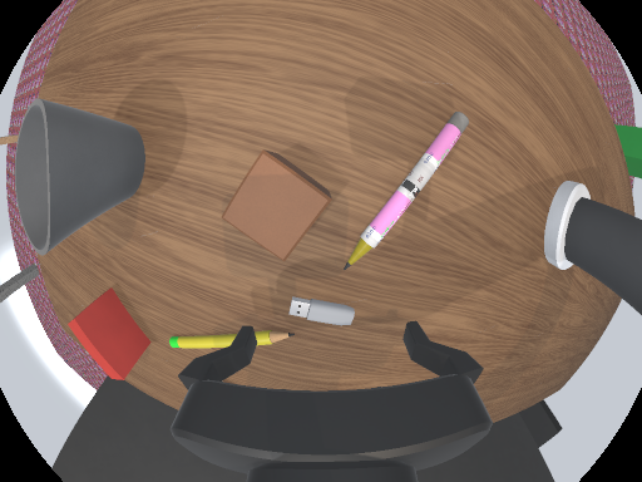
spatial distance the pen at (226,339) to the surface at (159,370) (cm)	15.3
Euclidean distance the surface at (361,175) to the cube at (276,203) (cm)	5.4
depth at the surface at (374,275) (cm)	13.7
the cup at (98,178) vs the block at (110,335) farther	block
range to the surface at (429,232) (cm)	12.7
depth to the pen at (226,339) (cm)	14.6
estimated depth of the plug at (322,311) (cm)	13.4
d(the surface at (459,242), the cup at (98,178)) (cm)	22.0
